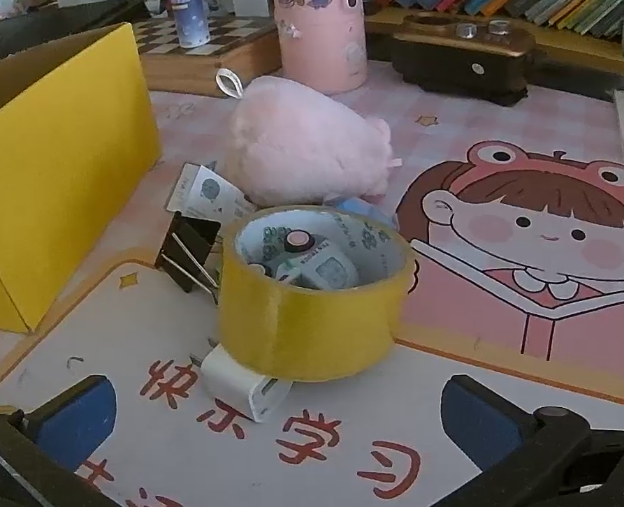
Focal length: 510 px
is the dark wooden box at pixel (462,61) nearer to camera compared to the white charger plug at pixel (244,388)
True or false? false
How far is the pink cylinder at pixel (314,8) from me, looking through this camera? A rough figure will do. It's 43 cm away.
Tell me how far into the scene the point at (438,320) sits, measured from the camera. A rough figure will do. Estimated at 26 cm.
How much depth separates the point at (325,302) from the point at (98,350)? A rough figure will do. About 6 cm further away.
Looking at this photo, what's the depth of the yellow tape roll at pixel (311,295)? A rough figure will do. I'd estimate 19 cm.
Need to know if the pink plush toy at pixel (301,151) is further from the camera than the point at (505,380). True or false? true
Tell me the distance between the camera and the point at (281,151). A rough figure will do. Depth: 29 cm.
